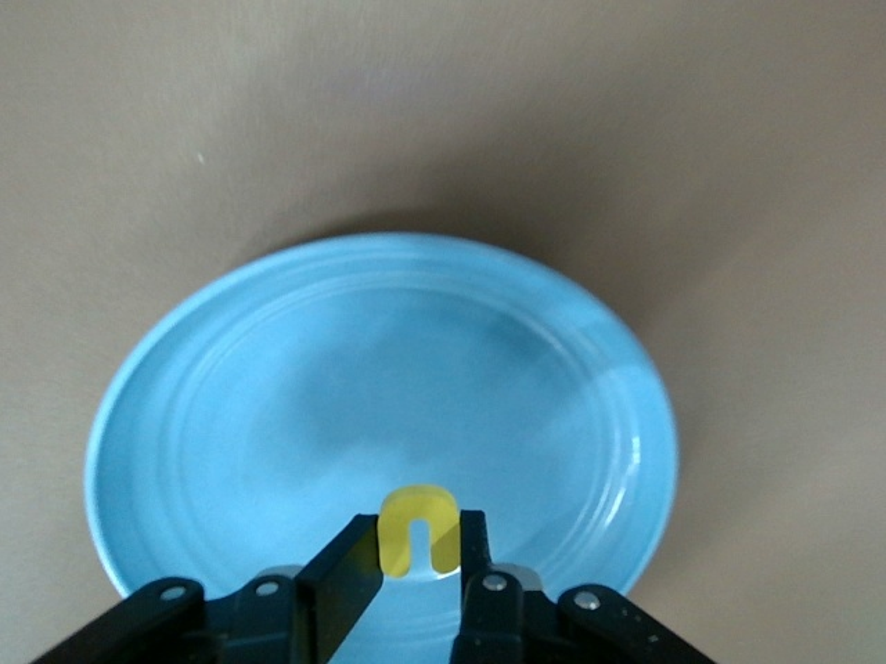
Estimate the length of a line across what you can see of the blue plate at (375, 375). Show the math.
Physical size ≈ 17.8 cm
Edges: (99, 414), (672, 416)
Apparent size = sqrt((672 - 99)^2 + (416 - 414)^2) = 573 px
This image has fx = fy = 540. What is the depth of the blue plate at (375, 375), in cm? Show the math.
Distance from the camera = focal length * physical size / apparent size = 540 * 17.8 / 573 = 16.8 cm
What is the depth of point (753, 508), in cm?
23.3
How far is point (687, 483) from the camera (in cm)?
22.3
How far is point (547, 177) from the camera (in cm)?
16.8
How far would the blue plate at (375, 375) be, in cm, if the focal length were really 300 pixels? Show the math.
Distance from the camera = focal length * physical size / apparent size = 300 * 17.8 / 573 = 9.3 cm
